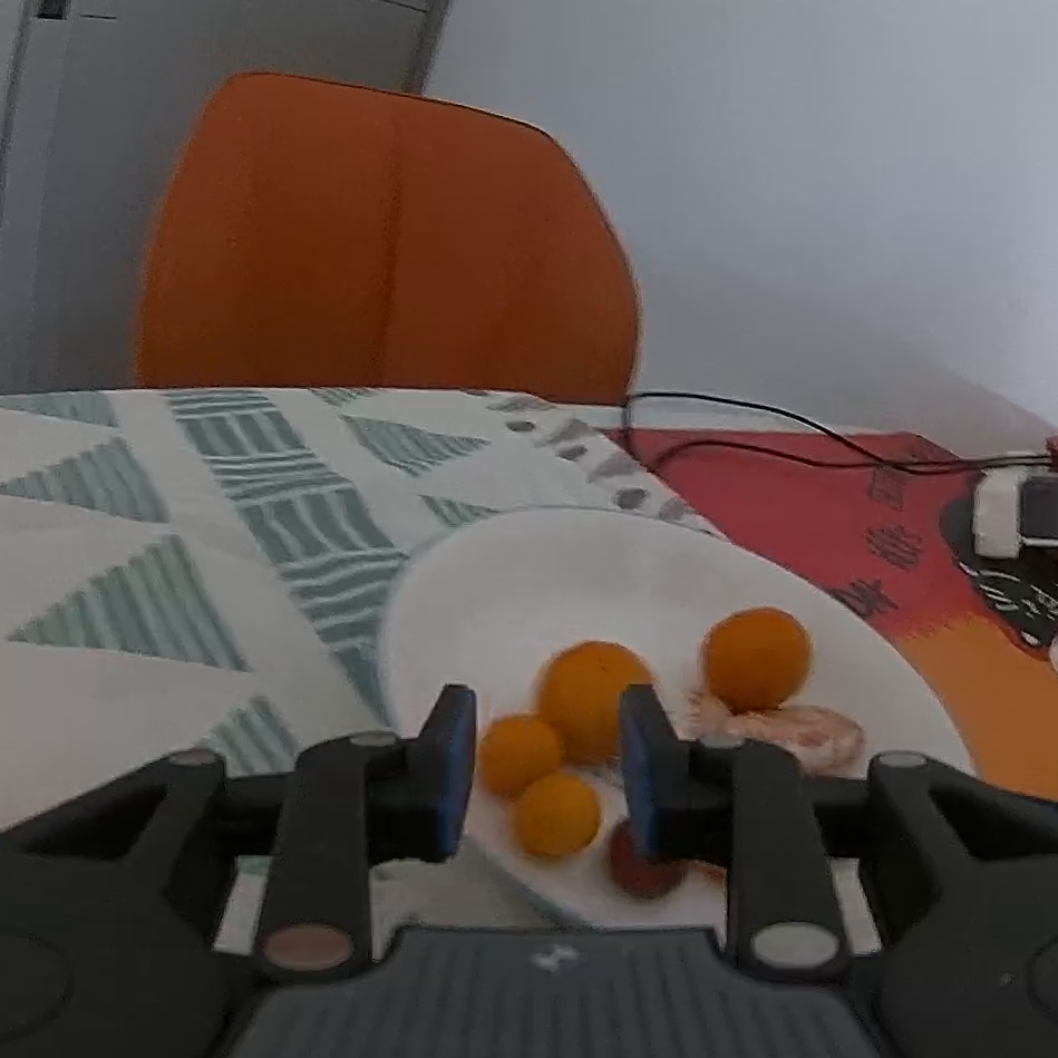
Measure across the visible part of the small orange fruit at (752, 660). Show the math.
True span ≈ 4.0 cm
Edge pixels: (701, 667), (812, 652)
Span in pixels = √((812 − 701)² + (667 − 652)²) = 112 px
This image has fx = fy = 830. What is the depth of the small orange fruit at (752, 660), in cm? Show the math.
Depth = focal length × true span / span in pixels = 830 × 4.0 / 112 = 29.6 cm
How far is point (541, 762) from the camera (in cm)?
22.3
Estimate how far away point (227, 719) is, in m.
0.225
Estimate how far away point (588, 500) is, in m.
0.413
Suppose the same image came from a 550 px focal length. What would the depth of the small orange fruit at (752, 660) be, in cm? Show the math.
Depth = focal length × true span / span in pixels = 550 × 4.0 / 112 = 19.6 cm
